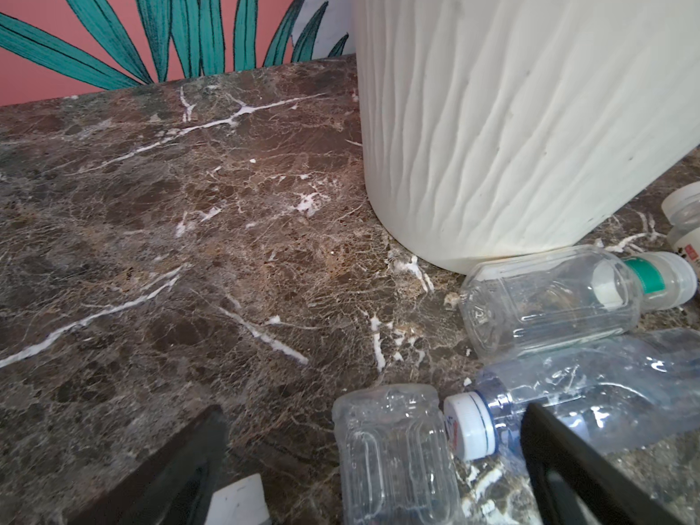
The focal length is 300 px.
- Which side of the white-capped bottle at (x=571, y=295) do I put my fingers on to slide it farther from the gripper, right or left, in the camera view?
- left
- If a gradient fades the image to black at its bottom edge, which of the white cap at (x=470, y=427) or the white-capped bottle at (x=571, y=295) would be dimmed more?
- the white cap
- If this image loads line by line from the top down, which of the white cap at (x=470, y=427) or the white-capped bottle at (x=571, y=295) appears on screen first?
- the white-capped bottle
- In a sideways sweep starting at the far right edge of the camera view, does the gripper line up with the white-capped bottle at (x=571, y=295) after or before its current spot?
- before
